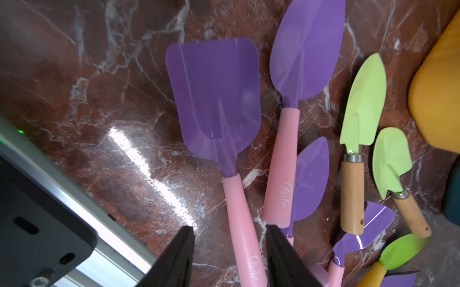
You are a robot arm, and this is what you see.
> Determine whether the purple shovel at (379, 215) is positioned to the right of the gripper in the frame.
Yes.
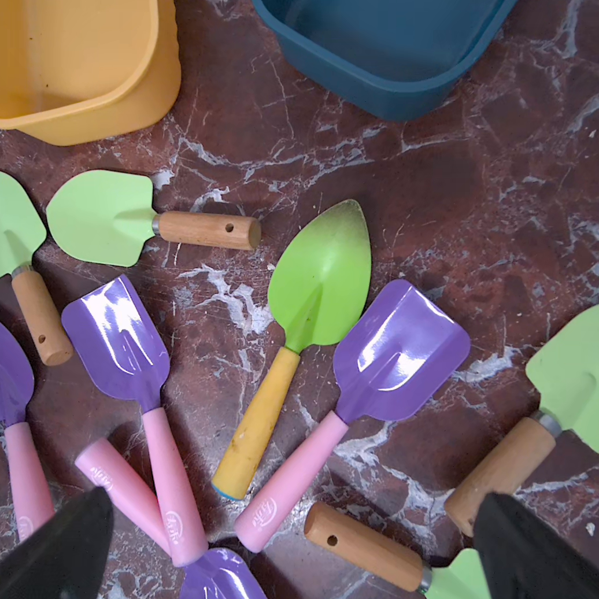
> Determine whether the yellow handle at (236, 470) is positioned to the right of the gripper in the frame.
No.
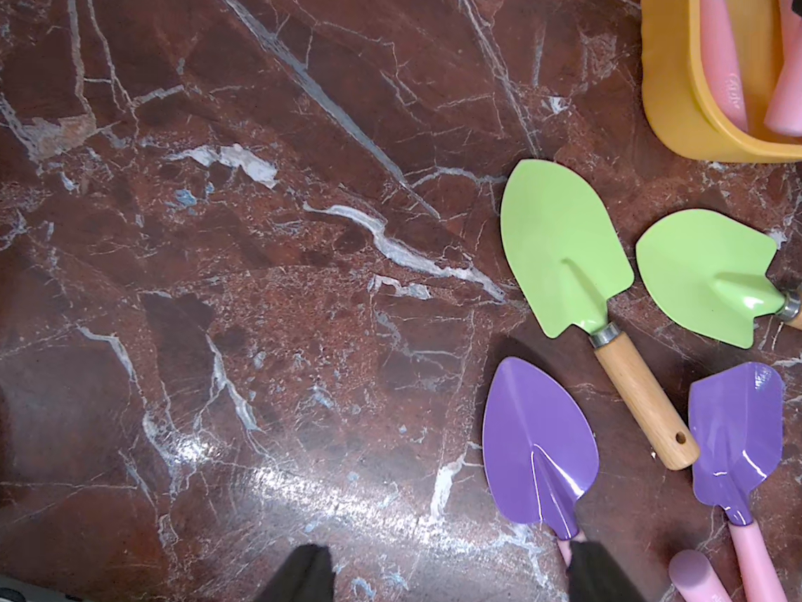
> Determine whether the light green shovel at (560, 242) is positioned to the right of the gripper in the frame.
Yes.
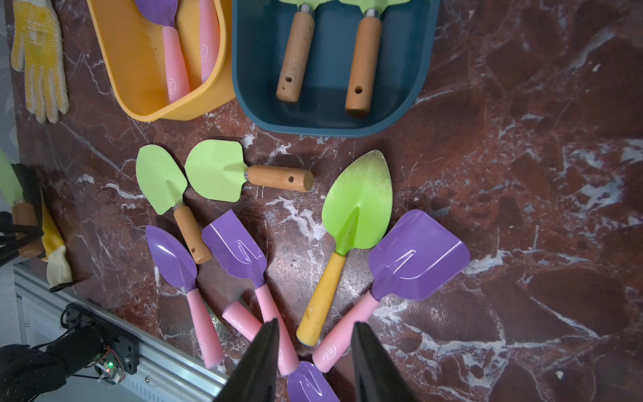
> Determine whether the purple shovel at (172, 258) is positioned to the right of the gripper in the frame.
No.
